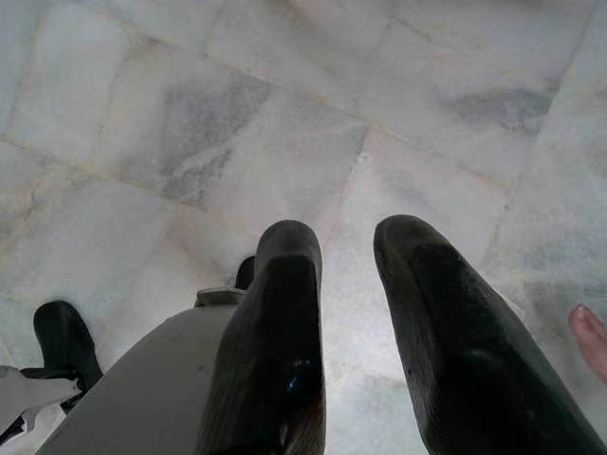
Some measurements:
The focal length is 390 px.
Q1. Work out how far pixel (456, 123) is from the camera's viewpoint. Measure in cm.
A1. 66.8cm.

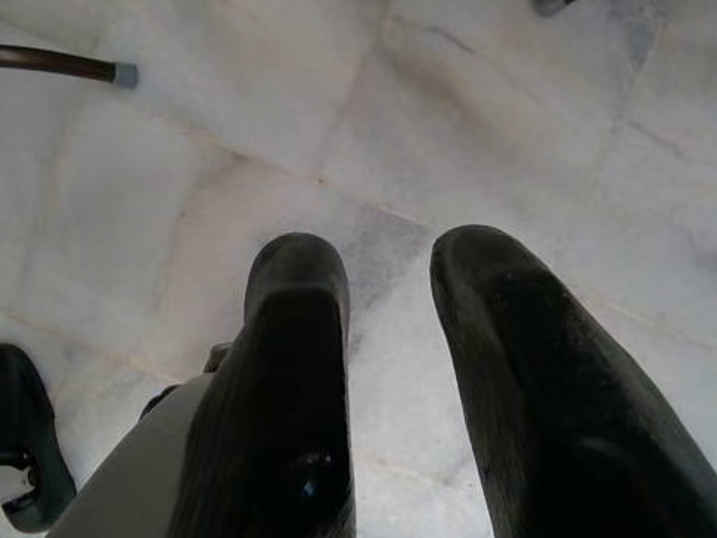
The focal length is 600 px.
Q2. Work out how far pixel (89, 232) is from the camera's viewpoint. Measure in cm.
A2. 63.0cm.

